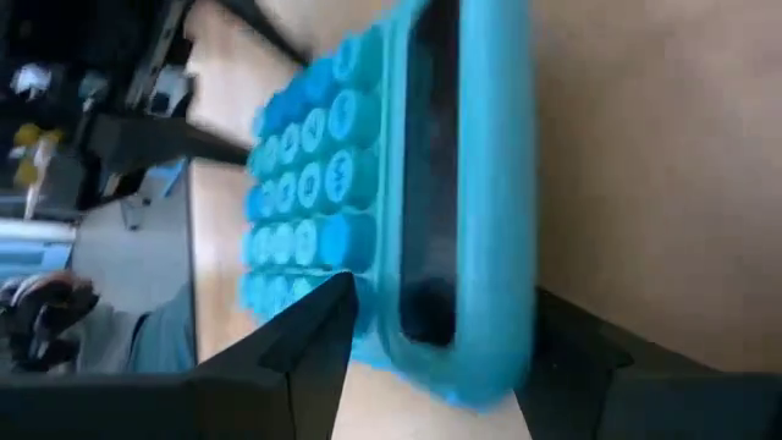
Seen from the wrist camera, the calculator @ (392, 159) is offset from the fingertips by 1 cm left.
